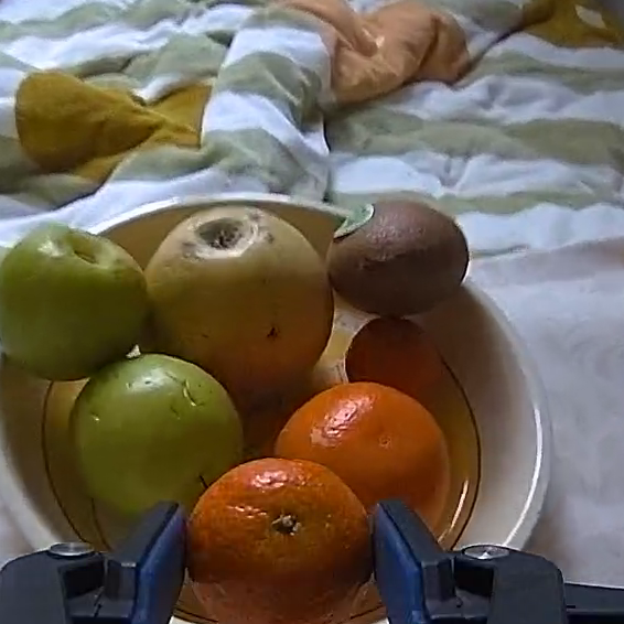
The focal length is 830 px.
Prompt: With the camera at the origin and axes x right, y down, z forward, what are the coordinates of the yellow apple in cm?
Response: (-1.3, -1.3, 25.8)

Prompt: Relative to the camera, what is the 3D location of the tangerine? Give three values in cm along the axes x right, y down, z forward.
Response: (0.0, 3.3, 13.2)

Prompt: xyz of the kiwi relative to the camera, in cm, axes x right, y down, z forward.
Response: (3.9, -2.6, 27.4)

